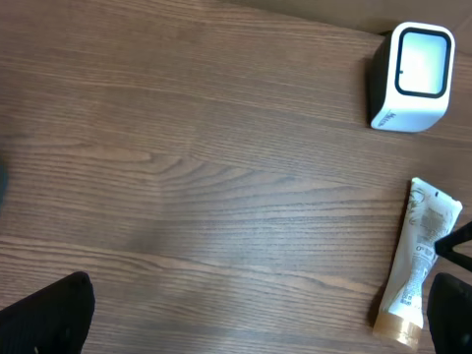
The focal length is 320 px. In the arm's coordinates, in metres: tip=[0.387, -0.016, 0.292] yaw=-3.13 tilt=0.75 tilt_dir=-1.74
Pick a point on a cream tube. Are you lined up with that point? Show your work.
Cream tube: at (433, 212)
Where the gripper would land, going straight down: (214, 273)
Error right in the picture: about 0.286 m
Error up in the picture: about 0.079 m
Picture right, in the arm's axes = (cos(yaw), sin(yaw)) = (cos(-3.13), sin(-3.13)) = (-1.000, -0.012)
Picture up, in the arm's axes = (-sin(yaw), cos(yaw)) = (0.012, -1.000)
Move = error right * picture right + error up * picture up = 0.286 * (-1.000, -0.012) + 0.079 * (0.012, -1.000) = (-0.285, -0.082) m
Target = tip + move = (0.387, -0.016) + (-0.285, -0.082) = (0.102, -0.098) m
Length of the move = sqrt((-0.285)^2 + (-0.082)^2) = 0.297 m
Lined up (within 0.02 m)? 0.297 >= 0.02, so no
